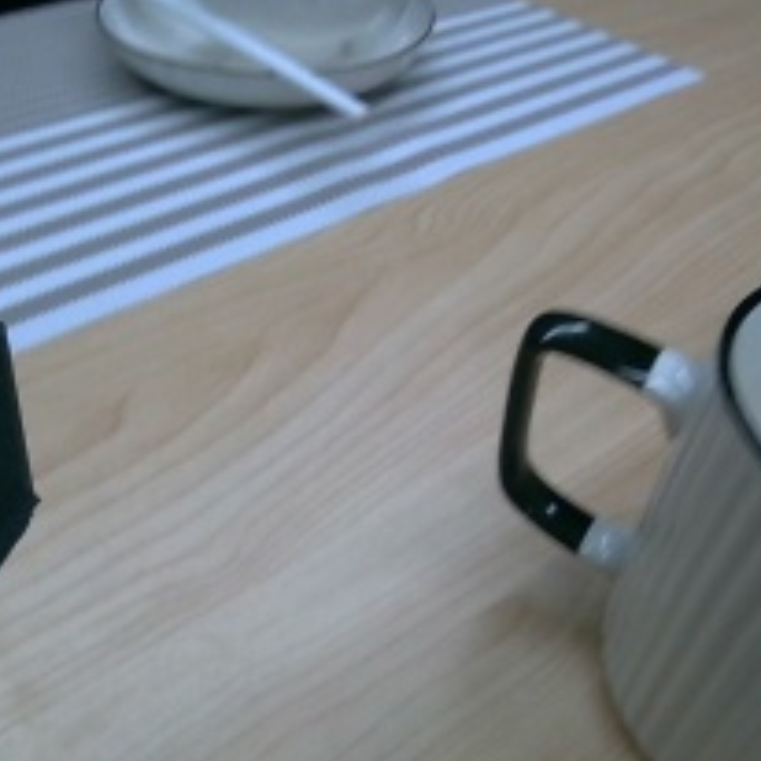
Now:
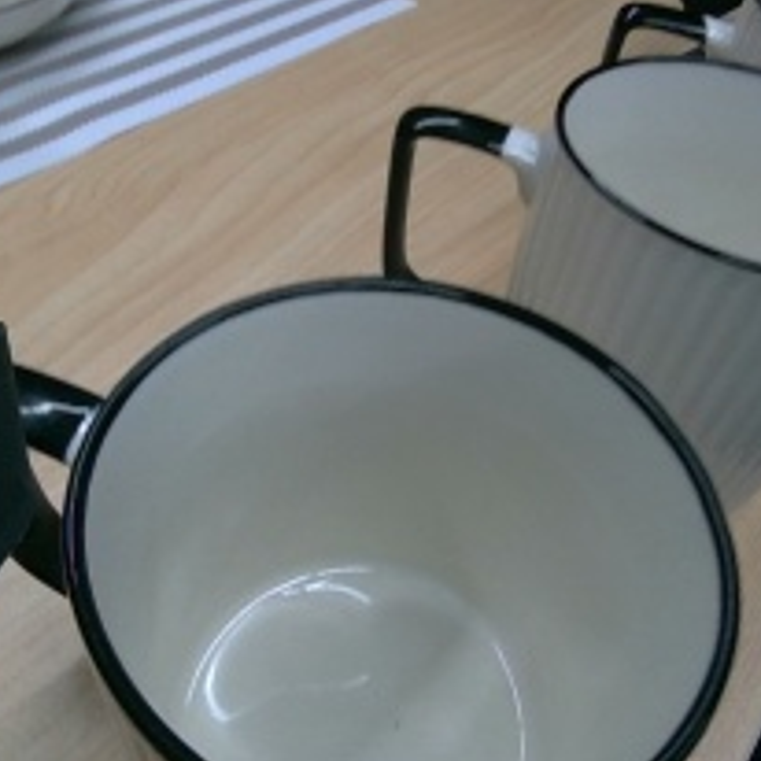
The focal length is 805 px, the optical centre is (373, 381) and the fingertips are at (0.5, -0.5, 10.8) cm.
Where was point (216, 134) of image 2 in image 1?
[548, 177]
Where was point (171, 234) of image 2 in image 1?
[525, 257]
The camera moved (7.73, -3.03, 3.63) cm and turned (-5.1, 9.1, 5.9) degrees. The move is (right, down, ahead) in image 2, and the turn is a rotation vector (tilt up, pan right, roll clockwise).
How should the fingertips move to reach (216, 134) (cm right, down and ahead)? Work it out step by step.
Match in image 1: (548, 177)
Lens distortion: small
Without the rotation = (548, 177) rotated by (5.1, -9.1, -5.9) degrees = (395, 93)
Disparity in x = 395 − 216 = 179 px
Pixels from centre = 395 − 373 = 22 px
Depth = (focal length × move right − pixels from centre × move ahead) / disparity = (805 × 7.73 − 22 × 3.63) / 179 = (6222.65 − 79.86) / 179 = 6142.79 / 179 = 34.3 cm
Right of the camera = (x − centre x) × depth / focal length = (216 − 373) × 34.3 / 805 = -6.7 cm
Down from the camera = (y − centre y) × depth / focal length = (134 − 381) × 34.3 / 805 = -10.5 cm
Offset = (right, down, depth) − fingertips = (-6.7, -10.5, 34.3) − (0.5, -0.5, 10.8) = (-7.2, -10.0, 23.5) cm
Between the fingers? no
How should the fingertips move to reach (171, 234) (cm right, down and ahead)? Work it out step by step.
Match in image 1: (525, 257)
Lens distortion: small
Without the rotation = (525, 257) rotated by (5.1, -9.1, -5.9) degrees = (380, 176)
Disparity in x = 380 − 171 = 209 px
Pixels from centre = 380 − 373 = 7 px
Depth = (focal length × move right − pixels from centre × move ahead) / disparity = (805 × 7.73 − 7 × 3.63) / 209 = (6222.65 − 25.41) / 209 = 6197.24 / 209 = 29.7 cm
Right of the camera = (x − centre x) × depth / focal length = (171 − 373) × 29.7 / 805 = -7.5 cm
Down from the camera = (y − centre y) × depth / focal length = (234 − 381) × 29.7 / 805 = -5.4 cm
Offset = (right, down, depth) − fingertips = (-7.5, -5.4, 29.7) − (0.5, -0.5, 10.8) = (-8.0, -4.9, 18.9) cm
Between the fingers? no
